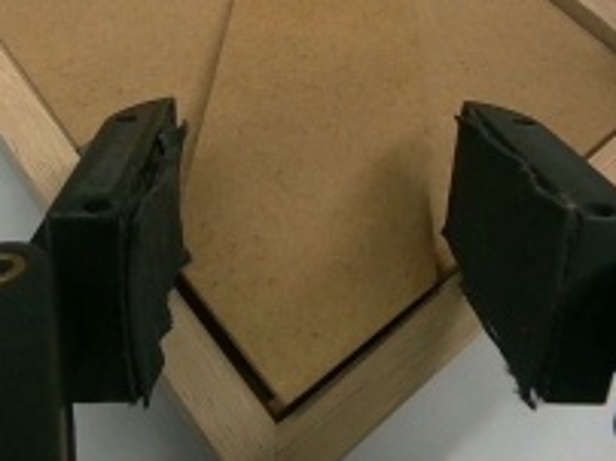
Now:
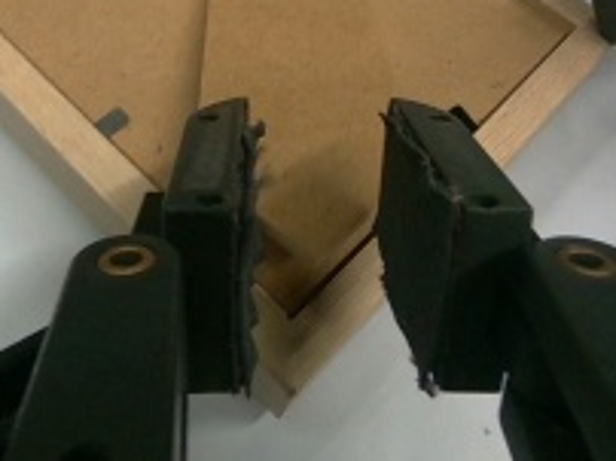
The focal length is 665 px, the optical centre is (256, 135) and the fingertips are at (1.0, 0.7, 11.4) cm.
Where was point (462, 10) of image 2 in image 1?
[534, 51]
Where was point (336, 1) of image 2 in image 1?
[383, 27]
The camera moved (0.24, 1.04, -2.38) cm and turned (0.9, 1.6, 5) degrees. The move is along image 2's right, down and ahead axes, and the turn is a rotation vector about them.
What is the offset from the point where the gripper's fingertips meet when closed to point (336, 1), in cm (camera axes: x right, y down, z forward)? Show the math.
In image 1: (383, 27)
Lens distortion: small
Without the rotation = (383, 27) rotated by (-0.9, -1.6, -5) degrees = (354, 28)
Parallax in y = 28 - 1 = 27 px
Pixels from centre = 28 - 135 = -107 px
Depth = (focal length × move down - pixels from centre × move ahead) / parallax = (665 × 1.04 - (-107) × (-2.38)) / 27 = (691.6 - 254.66) / 27 = 436.94 / 27 = 16.2 cm
Right of the camera = (x - centre x) × depth / focal length = (336 - 256) × 16.2 / 665 = 1.9 cm
Down from the camera = (y - centre y) × depth / focal length = (1 - 135) × 16.2 / 665 = -3.3 cm
From the fingertips = (right, down, depth) - fingertips = (1.9, -3.3, 16.2) - (1.0, 0.7, 11.4) = (0.9, -4.0, 4.8) cm
Would closing now pinch that exact spot? no
